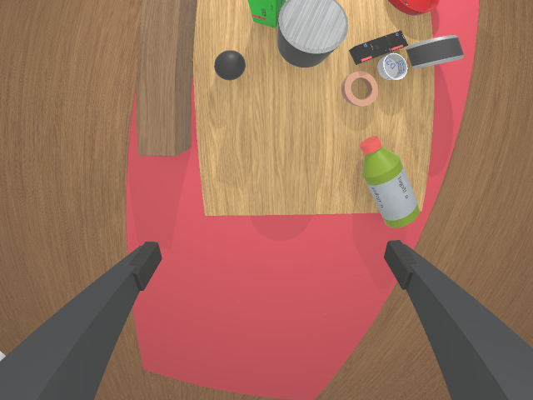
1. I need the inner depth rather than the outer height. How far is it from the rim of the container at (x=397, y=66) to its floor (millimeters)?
26
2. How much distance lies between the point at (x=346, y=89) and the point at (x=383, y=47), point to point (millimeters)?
84
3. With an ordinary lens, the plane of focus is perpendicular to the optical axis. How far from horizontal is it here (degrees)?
20
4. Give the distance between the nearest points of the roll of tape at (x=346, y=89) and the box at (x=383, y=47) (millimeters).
11
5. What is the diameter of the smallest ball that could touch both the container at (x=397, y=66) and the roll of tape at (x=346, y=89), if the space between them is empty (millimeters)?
17
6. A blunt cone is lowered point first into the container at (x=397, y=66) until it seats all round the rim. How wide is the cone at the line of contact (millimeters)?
37
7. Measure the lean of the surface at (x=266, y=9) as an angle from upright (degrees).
0
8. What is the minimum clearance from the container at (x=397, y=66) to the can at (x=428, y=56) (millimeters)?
8
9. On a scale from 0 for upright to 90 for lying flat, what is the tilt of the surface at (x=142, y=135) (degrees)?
90
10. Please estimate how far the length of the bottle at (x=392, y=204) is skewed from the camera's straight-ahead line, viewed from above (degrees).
38
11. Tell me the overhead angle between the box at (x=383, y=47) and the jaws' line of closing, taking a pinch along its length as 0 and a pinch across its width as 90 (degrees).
26
